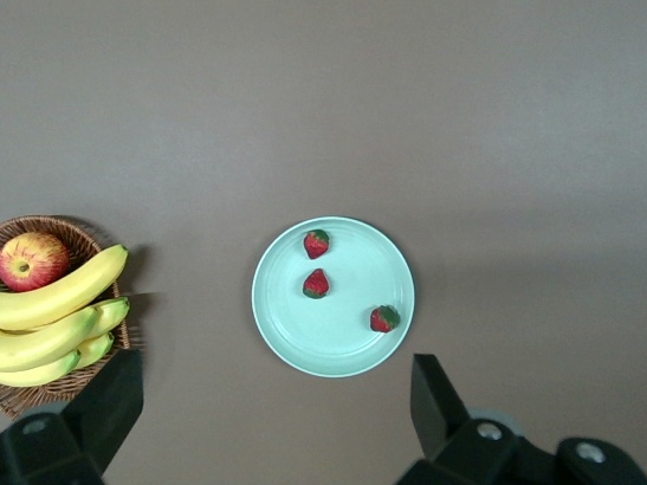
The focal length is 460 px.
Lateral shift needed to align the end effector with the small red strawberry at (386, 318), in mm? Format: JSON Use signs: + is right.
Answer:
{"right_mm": 106}
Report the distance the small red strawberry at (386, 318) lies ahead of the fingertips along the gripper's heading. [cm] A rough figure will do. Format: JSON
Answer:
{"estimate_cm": 38}
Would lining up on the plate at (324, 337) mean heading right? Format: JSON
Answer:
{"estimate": true}
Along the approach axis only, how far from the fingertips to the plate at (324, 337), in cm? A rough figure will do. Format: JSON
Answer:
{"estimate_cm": 41}
